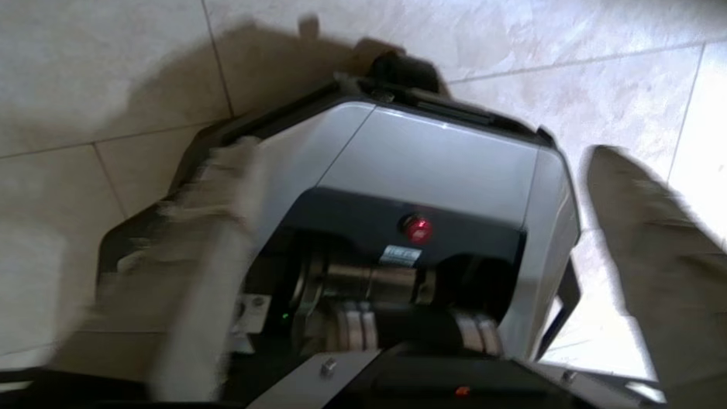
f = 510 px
how far away is the surface at x=270, y=100 from the camera in this shot
A: 1.152 m
B: 0.666 m
=> B
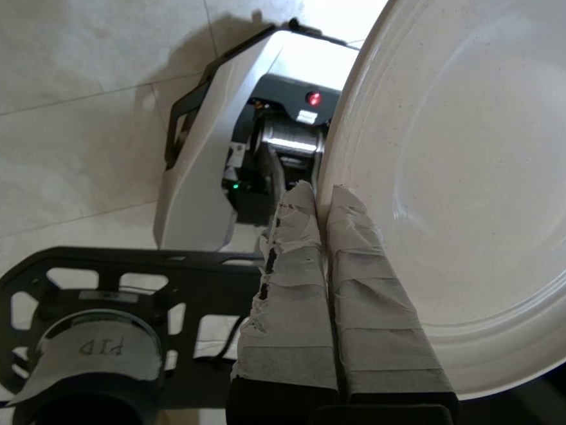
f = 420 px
how far away is the surface at x=169, y=69 from the camera in this shot
A: 1.064 m
B: 1.728 m
=> A
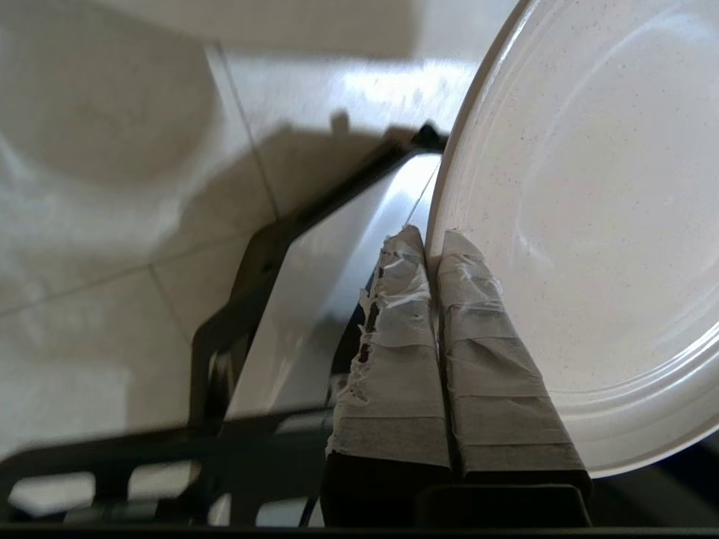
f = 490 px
how far away is the surface at x=329, y=294 from the camera in this shot
A: 0.472 m
B: 0.297 m
C: 0.749 m
D: 0.187 m
=> A
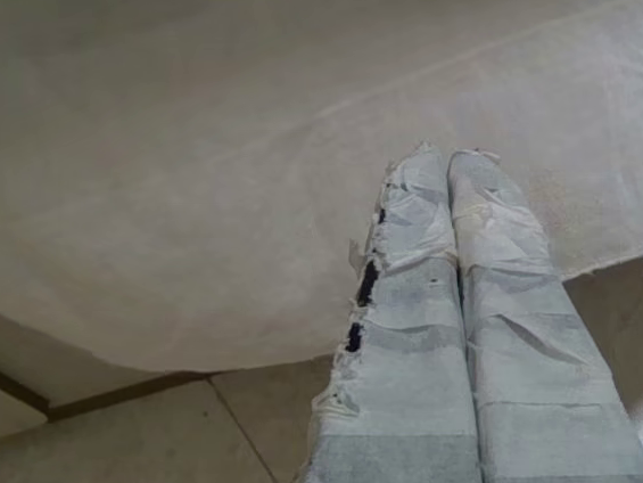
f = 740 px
how far away is the surface at x=302, y=101 from the camera in this shot
A: 0.894 m
B: 0.430 m
=> B
